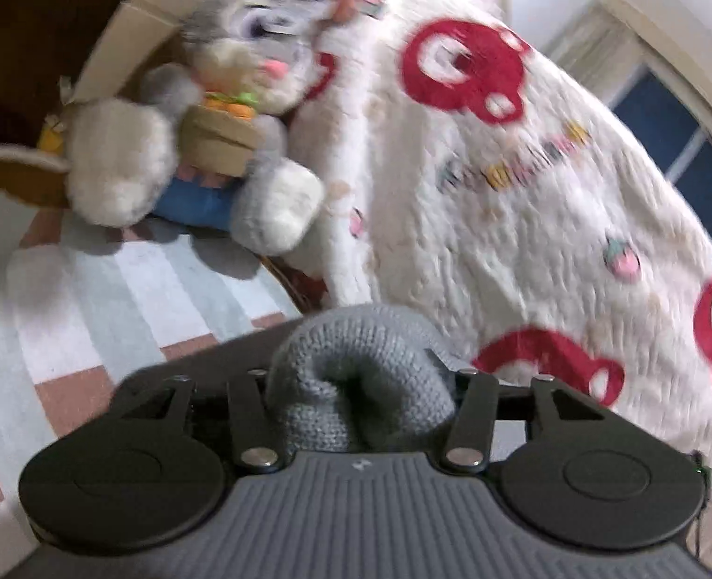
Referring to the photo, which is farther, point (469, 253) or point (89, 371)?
point (469, 253)

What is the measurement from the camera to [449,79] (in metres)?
0.440

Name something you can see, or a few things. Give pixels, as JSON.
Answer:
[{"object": "bunched grey knit garment", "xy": [356, 374]}]

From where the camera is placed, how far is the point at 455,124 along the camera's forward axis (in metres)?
0.435

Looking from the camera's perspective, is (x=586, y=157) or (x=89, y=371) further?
(x=586, y=157)

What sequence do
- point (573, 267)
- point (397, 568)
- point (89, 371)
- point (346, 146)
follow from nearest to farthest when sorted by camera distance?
point (397, 568) < point (89, 371) < point (573, 267) < point (346, 146)

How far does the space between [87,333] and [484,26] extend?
692mm

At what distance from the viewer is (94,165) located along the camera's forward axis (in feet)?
0.714

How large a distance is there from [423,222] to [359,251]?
0.318ft

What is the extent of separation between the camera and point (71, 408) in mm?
179

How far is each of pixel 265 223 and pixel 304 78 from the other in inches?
8.35

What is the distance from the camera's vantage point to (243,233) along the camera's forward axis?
38.5 centimetres

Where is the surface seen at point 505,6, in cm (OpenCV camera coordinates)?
(59.9, -112.6, 96.8)

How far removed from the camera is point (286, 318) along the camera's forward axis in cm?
45.1

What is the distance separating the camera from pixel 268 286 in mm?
471

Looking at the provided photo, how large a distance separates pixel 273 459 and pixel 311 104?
496 mm

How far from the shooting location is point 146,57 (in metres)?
0.333

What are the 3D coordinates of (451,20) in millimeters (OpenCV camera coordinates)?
(164, -461, 457)
